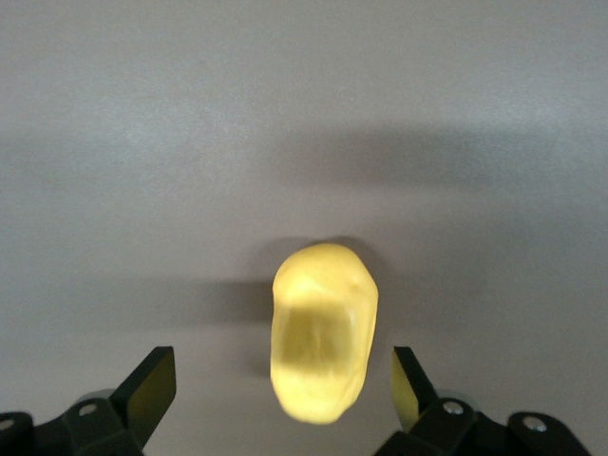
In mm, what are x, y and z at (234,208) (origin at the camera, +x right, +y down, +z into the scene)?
(-41, -13, 207)

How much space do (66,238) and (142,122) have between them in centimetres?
8.4

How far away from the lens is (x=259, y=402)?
0.24 m

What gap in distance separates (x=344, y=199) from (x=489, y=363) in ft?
0.45

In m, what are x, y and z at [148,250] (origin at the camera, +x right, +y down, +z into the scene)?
(-0.093, 0.011, 0.215)

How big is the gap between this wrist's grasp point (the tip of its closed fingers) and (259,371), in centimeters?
7.4

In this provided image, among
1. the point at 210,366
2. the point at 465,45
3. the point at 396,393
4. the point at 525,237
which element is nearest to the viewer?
the point at 396,393

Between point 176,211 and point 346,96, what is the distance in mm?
113

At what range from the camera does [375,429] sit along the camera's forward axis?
238 millimetres

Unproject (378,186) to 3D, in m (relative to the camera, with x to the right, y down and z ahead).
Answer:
(0.039, -0.025, 0.202)

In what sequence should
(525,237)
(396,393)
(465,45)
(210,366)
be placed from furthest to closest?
(210,366) > (525,237) > (465,45) > (396,393)

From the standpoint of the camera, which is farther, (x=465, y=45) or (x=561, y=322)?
(x=561, y=322)

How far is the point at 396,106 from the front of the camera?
19.2cm

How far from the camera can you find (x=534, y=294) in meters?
0.21

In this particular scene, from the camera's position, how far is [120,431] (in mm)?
91

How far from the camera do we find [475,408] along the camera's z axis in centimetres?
23.0

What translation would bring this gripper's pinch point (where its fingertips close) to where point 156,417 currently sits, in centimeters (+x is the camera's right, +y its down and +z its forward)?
(-4.5, 0.5, -3.1)

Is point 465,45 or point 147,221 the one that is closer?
point 465,45

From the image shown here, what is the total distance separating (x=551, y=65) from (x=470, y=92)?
0.04m

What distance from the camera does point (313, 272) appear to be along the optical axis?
0.564ft

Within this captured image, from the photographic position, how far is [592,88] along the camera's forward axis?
0.19m

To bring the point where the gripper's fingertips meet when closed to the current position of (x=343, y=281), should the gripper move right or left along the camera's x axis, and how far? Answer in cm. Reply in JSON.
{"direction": "right", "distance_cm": 2.8}

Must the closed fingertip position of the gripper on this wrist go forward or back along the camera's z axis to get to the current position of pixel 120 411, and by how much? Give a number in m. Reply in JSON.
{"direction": "back", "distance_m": 0.051}

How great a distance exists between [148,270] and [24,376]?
0.382ft

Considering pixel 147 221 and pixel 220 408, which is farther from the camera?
pixel 220 408

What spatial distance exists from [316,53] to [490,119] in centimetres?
9.7

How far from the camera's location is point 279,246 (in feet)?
0.69
